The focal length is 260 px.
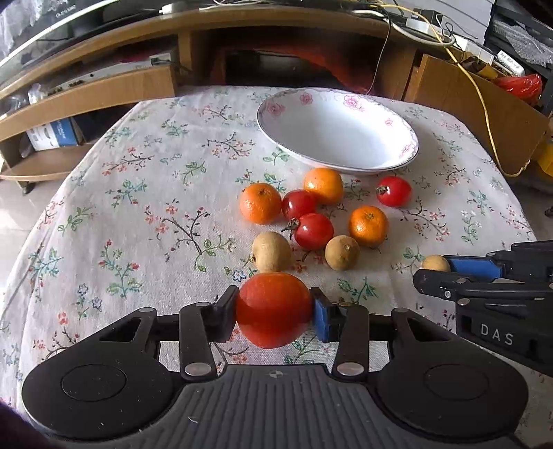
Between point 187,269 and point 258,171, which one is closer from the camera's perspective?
point 187,269

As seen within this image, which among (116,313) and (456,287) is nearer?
(456,287)

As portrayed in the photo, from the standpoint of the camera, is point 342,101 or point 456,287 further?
point 342,101

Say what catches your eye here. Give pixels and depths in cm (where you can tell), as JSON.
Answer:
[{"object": "red tomato", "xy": [273, 309], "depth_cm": 11.9}, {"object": "flowered tablecloth", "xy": [138, 214], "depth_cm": 20.3}, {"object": "yellow cable", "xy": [483, 104]}, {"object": "wooden TV cabinet", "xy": [114, 89], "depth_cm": 32.5}]

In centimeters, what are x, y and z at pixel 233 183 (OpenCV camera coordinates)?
(-3.9, -4.6, 23.5)

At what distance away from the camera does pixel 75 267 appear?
162mm

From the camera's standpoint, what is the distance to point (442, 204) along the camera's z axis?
231 millimetres

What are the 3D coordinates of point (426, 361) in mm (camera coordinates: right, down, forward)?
(42, 36, 56)

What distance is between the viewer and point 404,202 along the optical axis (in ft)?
0.707

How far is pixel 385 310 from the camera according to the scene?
167 mm

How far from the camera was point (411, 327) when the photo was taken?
82mm

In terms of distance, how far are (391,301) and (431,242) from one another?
3.02 inches

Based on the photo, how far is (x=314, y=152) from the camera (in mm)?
256

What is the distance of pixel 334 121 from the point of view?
302 millimetres

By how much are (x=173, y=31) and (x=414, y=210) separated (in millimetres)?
420

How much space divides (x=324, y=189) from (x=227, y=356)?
5.71 inches

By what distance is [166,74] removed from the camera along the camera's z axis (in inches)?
12.49

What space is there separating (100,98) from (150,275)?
0.382 metres
